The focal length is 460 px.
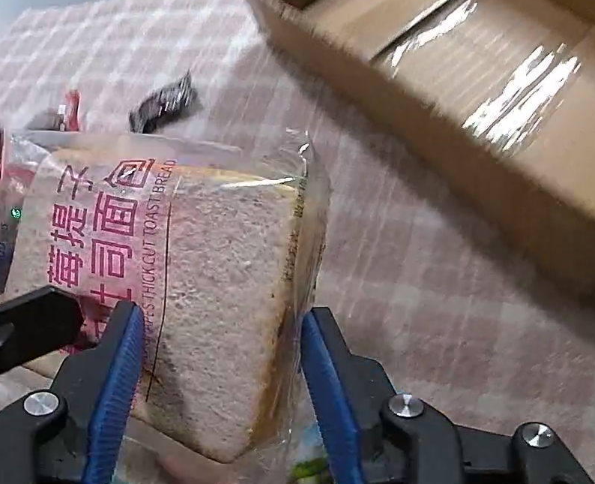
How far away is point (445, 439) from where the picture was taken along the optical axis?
0.075 metres

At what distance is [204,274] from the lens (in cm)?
11.9

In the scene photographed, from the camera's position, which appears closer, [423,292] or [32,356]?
[32,356]

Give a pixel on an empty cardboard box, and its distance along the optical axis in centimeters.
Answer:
(500, 79), 22.5 centimeters

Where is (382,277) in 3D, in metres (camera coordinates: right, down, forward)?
(0.037, 0.015, 0.199)

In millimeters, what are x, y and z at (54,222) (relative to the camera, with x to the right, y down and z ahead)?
(-75, -5, 129)

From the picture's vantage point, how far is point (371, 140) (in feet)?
0.768

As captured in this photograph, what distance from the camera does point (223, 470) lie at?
0.563ft

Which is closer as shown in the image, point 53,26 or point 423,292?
point 423,292

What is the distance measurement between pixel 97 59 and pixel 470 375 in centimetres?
35.6

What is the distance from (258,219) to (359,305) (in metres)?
0.092

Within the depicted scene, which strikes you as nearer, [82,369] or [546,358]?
[82,369]

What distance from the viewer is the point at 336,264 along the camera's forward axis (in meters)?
0.207

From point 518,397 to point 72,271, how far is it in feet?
0.547

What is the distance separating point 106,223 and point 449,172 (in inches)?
5.63

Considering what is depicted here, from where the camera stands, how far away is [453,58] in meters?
0.241

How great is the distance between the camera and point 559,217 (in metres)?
0.136

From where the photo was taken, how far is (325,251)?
21.2 centimetres
